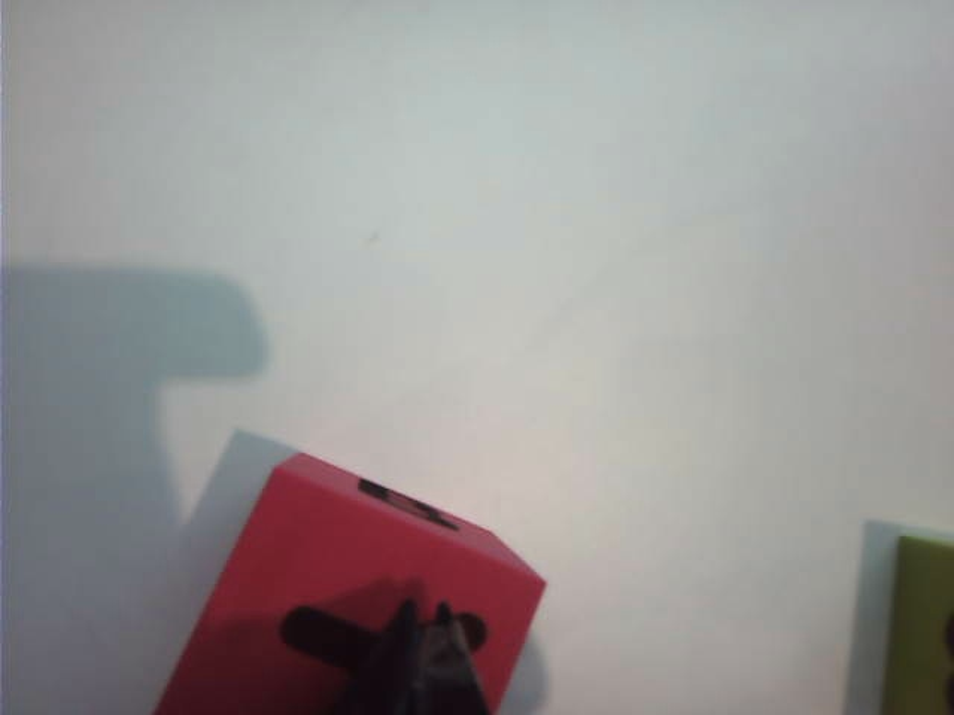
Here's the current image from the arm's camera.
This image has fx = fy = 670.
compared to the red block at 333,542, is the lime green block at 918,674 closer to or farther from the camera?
Farther
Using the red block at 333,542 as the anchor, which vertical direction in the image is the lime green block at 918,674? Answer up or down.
Down
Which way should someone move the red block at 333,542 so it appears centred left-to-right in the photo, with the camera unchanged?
Right
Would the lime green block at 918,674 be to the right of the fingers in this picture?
Yes
